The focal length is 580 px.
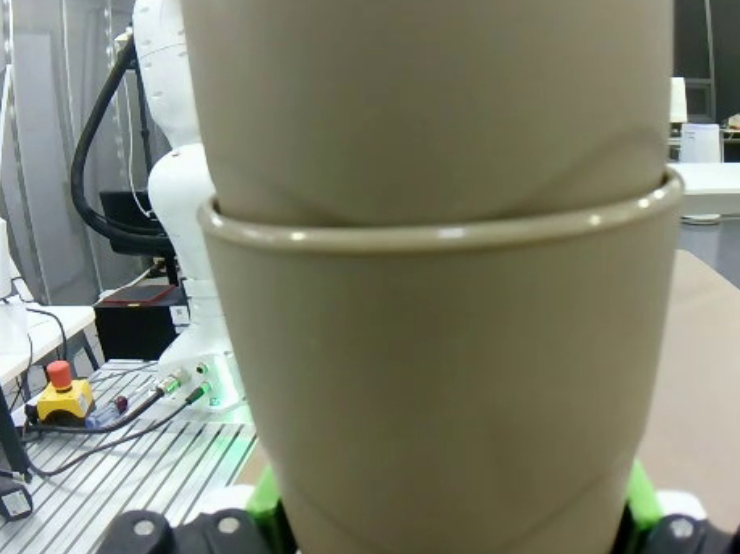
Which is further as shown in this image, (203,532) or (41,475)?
(41,475)

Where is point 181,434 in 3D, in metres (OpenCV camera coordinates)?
(-0.279, 0.231, 0.804)

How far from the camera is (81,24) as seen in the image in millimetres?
3905

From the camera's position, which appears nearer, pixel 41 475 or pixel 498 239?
pixel 498 239

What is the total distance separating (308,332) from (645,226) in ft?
0.141

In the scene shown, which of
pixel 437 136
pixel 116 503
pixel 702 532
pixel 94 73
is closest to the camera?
pixel 437 136

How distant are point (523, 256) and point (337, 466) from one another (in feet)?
0.132

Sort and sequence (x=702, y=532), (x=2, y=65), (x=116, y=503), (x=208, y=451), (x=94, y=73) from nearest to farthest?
(x=702, y=532), (x=116, y=503), (x=208, y=451), (x=2, y=65), (x=94, y=73)

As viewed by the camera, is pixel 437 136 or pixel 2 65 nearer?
pixel 437 136

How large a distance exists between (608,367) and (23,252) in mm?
4193

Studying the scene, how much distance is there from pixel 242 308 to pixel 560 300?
40 mm

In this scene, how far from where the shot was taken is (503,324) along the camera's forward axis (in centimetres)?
6.4

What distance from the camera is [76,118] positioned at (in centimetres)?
398.6

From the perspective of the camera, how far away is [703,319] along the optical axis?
0.657 m

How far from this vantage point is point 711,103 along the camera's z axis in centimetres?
504.5

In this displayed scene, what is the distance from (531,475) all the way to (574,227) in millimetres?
36

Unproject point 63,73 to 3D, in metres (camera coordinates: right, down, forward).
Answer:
(-2.345, -1.505, 3.778)

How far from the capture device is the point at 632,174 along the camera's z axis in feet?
0.209

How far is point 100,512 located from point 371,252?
0.732 metres

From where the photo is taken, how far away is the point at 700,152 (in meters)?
4.273

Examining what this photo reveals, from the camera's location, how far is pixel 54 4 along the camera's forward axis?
3.557m

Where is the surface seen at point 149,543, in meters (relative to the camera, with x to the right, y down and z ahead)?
(-0.037, 0.044, 0.085)

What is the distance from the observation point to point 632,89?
0.197ft
